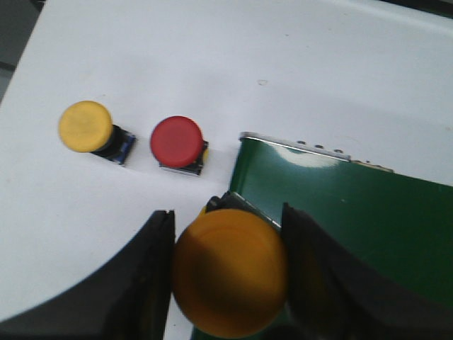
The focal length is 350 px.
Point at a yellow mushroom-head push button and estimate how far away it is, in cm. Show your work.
Location: (230, 265)
Edges: (173, 273), (287, 273)
Apparent size = 287 - 173 = 114 px
Real size ≈ 3.6 cm
Depth = focal length * real size / apparent size = 350 * 3.6 / 114 = 11.1 cm
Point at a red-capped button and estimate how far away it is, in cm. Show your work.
Location: (177, 142)
Edges: (150, 142), (203, 142)
Apparent size = 203 - 150 = 53 px
Real size ≈ 3.8 cm
Depth = focal length * real size / apparent size = 350 * 3.8 / 53 = 25.1 cm
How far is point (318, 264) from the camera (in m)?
0.089
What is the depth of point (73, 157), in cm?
32.1
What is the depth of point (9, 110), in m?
0.329
